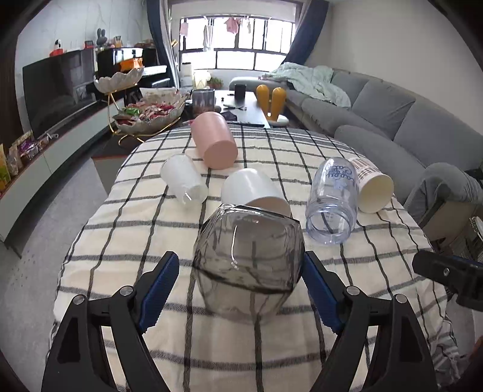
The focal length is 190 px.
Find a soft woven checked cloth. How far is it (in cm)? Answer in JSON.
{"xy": [200, 351], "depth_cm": 11.8}
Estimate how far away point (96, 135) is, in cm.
133.7
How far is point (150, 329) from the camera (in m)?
0.126
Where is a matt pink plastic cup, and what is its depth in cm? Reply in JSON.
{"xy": [212, 135], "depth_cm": 28.3}
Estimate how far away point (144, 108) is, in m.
0.601
